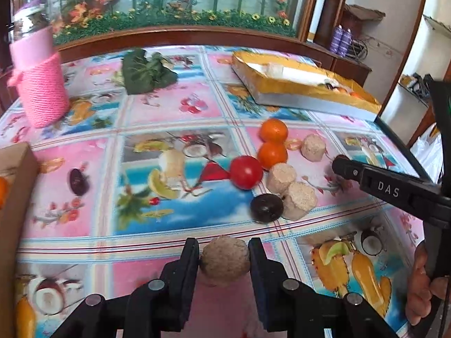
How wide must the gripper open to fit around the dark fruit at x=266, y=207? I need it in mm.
27 mm.
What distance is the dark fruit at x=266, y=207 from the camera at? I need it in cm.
16.4 cm.
